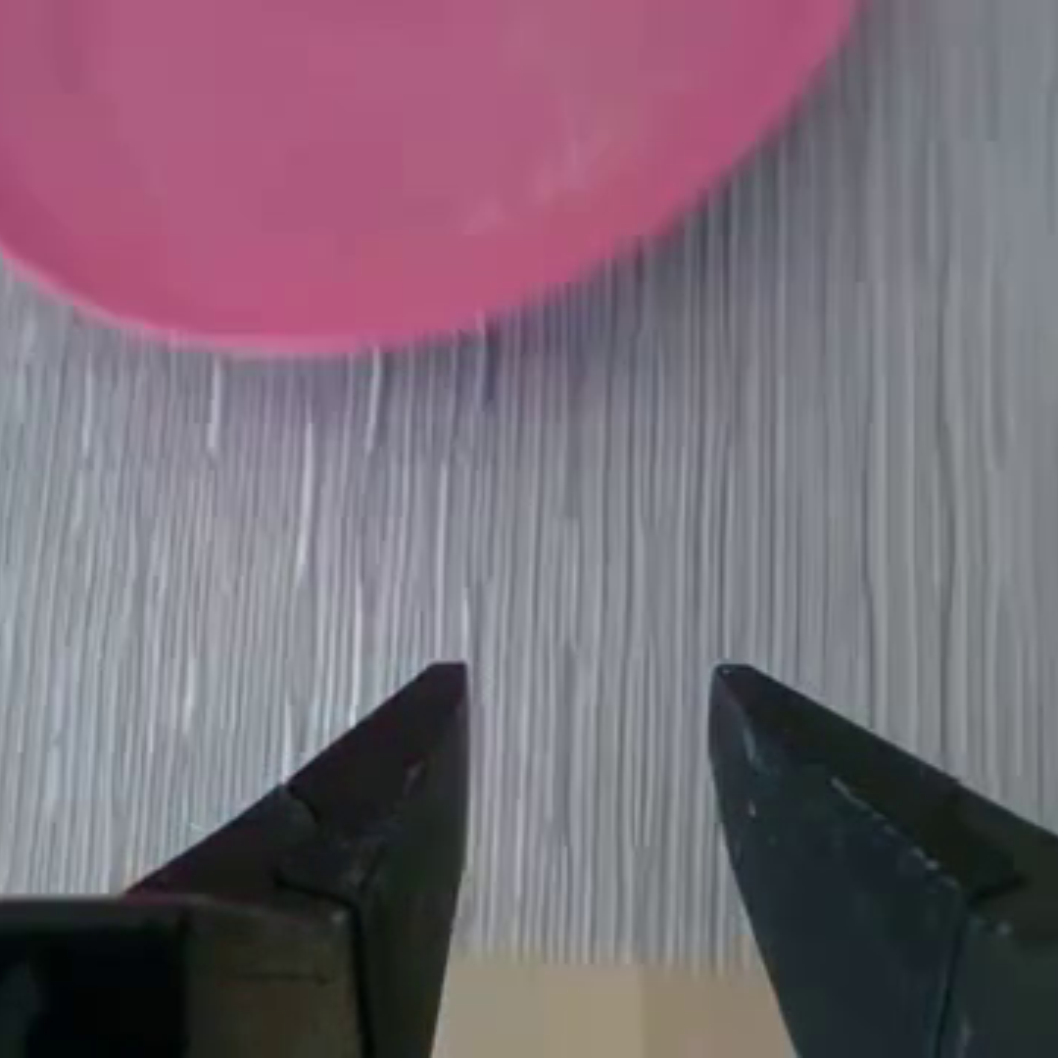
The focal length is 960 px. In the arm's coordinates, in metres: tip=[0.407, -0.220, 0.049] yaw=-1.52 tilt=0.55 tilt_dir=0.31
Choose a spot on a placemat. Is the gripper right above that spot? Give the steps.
Placemat: pixel (880, 592)
Spot straight below the gripper: (614, 708)
Offset right in the picture ~ 0.042 m
Offset up in the picture ~ 0.018 m
Picture right, in the arm's axes = (cos(yaw), sin(yaw)) = (cos(-1.52), sin(-1.52)) = (0.051, -0.999)
Picture up, in the arm's axes = (-sin(yaw), cos(yaw)) = (0.999, 0.051)
Move = offset right * picture right + offset up * picture up = 0.042 * (0.051, -0.999) + 0.018 * (0.999, 0.051) = (0.020, -0.041) m
Target = tip + move = (0.407, -0.220) + (0.020, -0.041) = (0.427, -0.261) m
Length of the move = sqrt(0.020**2 + (-0.041)**2) = 0.046 m
Lined up (within 0.02 m)? 0.046 >= 0.02, so no
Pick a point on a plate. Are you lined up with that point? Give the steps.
Plate: pixel (354, 148)
Spot straight below the gripper: (614, 708)
Offset right in the picture ~ -0.046 m
Offset up in the picture ~ 0.102 m
Picture right, in the arm's axes = (cos(yaw), sin(yaw)) = (cos(-1.52), sin(-1.52)) = (0.051, -0.999)
Picture up, in the arm's axes = (-sin(yaw), cos(yaw)) = (0.999, 0.051)
Move = offset right * picture right + offset up * picture up = -0.046 * (0.051, -0.999) + 0.102 * (0.999, 0.051) = (0.100, 0.051) m
Target = tip + move = (0.407, -0.220) + (0.100, 0.051) = (0.507, -0.169) m
Length of the move = sqrt(0.100**2 + 0.051**2) = 0.112 m
Lined up (within 0.02 m)? 0.112 >= 0.02, so no
